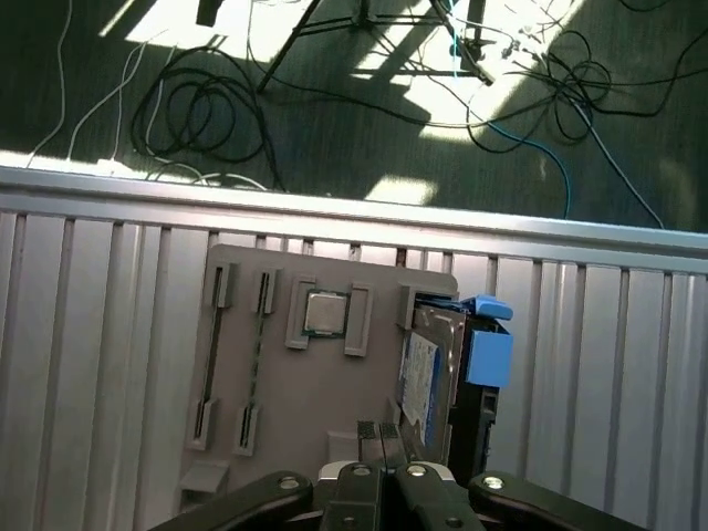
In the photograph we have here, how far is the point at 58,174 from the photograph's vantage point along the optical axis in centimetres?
36.5

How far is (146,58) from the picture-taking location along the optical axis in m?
1.223

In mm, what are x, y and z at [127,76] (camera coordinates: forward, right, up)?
(1221, -638, 549)

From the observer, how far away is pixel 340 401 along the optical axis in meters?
0.361

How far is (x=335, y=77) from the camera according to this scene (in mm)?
1232

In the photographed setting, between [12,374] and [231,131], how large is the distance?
98.8cm

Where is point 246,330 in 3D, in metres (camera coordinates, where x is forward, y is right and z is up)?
(0.359, -0.089, -0.048)

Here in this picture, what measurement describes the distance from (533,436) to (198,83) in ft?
4.050

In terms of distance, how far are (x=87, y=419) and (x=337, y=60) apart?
1.147 metres

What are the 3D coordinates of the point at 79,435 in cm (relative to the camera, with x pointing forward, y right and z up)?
(35.8, -22.8, -13.6)

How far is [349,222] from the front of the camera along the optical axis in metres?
0.377

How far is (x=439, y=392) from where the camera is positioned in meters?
0.239

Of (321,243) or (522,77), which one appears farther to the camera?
(522,77)

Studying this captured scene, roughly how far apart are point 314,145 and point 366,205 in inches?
35.68

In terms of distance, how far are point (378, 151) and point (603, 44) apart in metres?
0.725

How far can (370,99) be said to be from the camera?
4.048 feet

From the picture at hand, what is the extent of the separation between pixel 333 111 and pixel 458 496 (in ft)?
4.054

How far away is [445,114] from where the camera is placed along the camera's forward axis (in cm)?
124.0

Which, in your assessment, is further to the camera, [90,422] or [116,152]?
[116,152]

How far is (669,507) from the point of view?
14.95 inches
